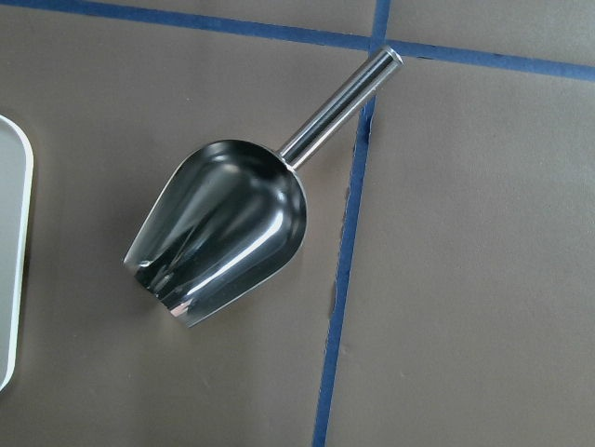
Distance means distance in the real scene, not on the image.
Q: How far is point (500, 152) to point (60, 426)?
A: around 40.4 cm
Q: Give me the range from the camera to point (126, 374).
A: around 33.8 cm
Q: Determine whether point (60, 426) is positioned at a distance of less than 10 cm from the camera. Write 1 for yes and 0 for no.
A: 0
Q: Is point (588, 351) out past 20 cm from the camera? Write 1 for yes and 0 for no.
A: 1
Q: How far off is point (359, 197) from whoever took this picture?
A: around 32.4 cm
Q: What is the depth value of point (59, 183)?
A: around 32.7 cm
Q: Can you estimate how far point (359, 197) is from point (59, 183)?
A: around 22.9 cm
